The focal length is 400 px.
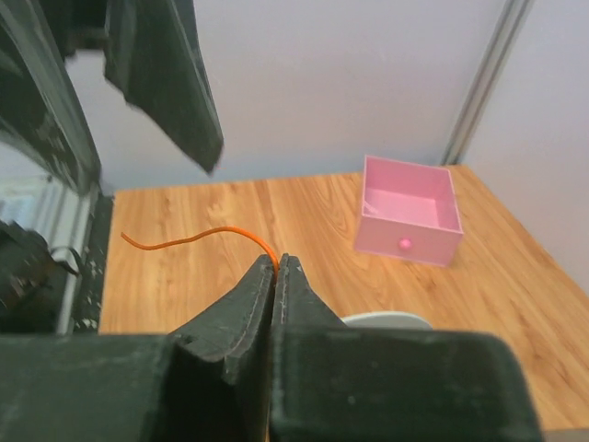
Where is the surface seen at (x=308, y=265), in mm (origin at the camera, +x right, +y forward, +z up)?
(21, 601, -67)

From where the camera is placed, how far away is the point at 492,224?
2.339 feet

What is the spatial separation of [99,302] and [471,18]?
0.742 m

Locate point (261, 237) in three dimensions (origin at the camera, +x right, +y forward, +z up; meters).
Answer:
(-0.053, 0.633, -0.026)

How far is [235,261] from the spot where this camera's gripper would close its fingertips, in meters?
0.453

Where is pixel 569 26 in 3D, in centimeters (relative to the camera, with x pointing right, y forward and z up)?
(41.6, 59.7, 29.5)

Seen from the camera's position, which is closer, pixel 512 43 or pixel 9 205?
pixel 9 205

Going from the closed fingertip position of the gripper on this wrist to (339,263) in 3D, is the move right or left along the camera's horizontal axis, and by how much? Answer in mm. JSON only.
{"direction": "right", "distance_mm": 76}

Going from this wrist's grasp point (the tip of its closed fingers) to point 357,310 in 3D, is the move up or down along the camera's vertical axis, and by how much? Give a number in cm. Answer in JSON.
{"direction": "down", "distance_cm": 10.7}

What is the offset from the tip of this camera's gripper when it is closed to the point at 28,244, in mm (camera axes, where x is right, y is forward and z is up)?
(-268, 254, -7)

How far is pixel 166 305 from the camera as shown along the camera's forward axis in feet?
1.723

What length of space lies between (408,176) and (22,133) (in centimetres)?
67.4

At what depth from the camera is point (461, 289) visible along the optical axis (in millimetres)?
593

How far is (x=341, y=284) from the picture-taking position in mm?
581

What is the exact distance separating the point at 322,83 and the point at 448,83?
0.833 ft

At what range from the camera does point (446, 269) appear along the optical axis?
24.47 inches

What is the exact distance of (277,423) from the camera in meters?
0.030

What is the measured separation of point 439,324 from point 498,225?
0.846 ft

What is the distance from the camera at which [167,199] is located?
26.69 inches

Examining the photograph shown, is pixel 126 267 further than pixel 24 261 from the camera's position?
Yes

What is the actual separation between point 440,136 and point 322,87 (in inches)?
11.89

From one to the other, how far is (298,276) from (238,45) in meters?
0.576

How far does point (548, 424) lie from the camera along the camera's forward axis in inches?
17.94

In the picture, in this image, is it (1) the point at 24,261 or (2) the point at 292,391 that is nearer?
(2) the point at 292,391

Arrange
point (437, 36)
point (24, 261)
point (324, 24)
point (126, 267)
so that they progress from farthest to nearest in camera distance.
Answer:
point (437, 36) > point (324, 24) > point (126, 267) > point (24, 261)

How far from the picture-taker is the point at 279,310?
0.091 meters

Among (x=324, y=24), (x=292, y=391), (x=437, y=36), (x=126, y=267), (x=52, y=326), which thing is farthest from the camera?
(x=437, y=36)
